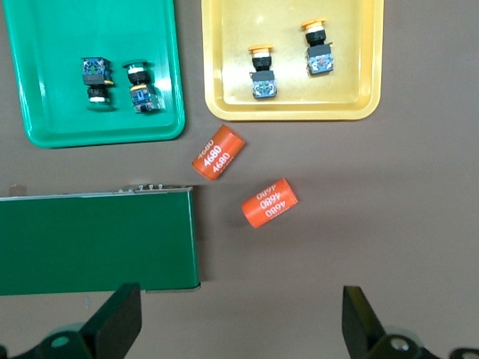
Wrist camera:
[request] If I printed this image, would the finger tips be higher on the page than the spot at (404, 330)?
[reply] yes
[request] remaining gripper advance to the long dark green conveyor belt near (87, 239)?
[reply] about 339 mm
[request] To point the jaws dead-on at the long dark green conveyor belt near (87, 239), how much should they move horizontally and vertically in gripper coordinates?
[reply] 253 mm left; 84 mm down
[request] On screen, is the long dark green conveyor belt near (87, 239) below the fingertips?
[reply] no
